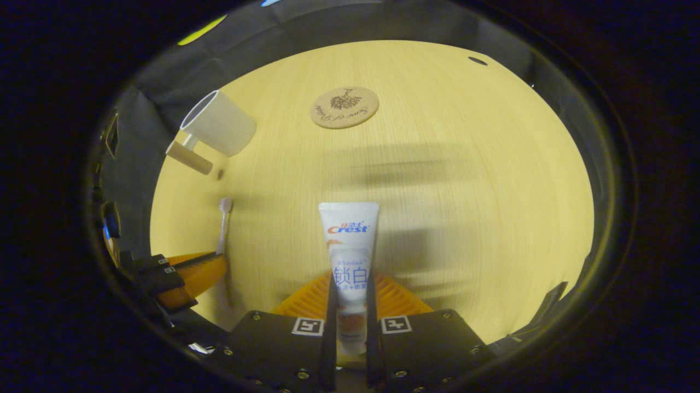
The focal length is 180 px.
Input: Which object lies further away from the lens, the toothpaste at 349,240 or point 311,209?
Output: Point 311,209.
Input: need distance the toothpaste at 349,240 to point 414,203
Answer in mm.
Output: 63 millimetres.
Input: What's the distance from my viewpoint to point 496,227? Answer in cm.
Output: 11.4 centimetres.
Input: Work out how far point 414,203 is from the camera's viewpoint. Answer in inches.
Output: 5.3 inches.
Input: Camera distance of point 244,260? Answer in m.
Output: 0.154 metres.
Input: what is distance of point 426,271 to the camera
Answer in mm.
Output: 120 millimetres.
